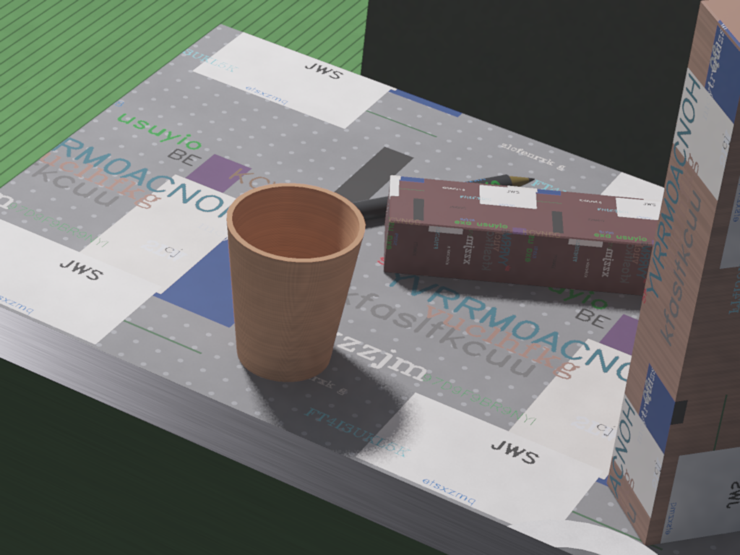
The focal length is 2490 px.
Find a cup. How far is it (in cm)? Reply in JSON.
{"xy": [290, 291], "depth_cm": 132.4}
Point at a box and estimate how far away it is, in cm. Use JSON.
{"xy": [519, 235], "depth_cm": 144.5}
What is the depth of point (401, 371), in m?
1.388
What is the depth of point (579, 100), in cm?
186.8
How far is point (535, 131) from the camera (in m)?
1.902
